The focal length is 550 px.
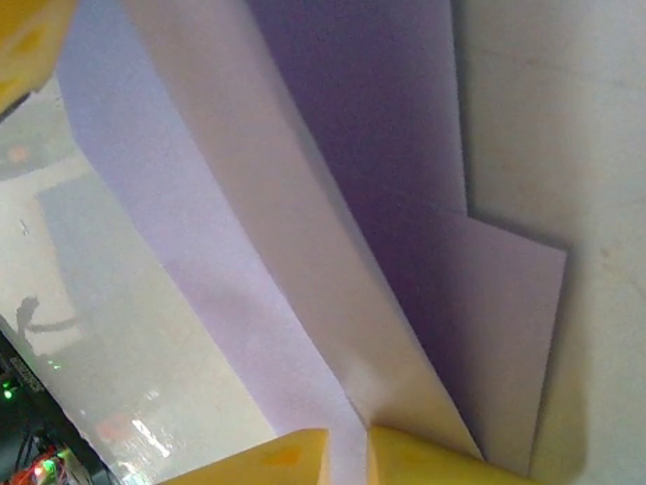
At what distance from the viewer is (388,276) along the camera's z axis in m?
0.071

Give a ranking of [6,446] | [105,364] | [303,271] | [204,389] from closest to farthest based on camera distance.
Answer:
[303,271] < [204,389] < [105,364] < [6,446]

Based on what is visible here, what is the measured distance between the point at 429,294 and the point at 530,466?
2.7cm

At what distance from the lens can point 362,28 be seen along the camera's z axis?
61 millimetres

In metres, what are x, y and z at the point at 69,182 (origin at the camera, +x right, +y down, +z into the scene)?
(-0.071, -0.017, 0.156)

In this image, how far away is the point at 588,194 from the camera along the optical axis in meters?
0.050

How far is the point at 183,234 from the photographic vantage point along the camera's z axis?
0.353 ft

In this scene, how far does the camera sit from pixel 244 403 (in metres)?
0.130

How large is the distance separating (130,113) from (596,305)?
8.7cm

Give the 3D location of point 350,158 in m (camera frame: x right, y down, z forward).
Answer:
(0.004, -0.011, 0.070)

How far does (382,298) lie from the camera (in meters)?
0.071

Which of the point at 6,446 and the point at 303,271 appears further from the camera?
the point at 6,446

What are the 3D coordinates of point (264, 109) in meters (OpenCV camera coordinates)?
(-0.008, -0.018, 0.074)

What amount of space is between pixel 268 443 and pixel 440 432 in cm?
2.6

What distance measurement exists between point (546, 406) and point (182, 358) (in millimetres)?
108

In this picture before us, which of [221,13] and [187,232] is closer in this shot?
[221,13]

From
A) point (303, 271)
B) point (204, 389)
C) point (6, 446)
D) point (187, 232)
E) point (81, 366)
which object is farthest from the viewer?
point (6, 446)

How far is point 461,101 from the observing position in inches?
2.19

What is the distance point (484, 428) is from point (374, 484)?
0.018 metres

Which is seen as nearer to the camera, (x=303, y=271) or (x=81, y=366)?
(x=303, y=271)

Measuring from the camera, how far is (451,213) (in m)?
0.062

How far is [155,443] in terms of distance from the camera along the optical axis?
0.212m
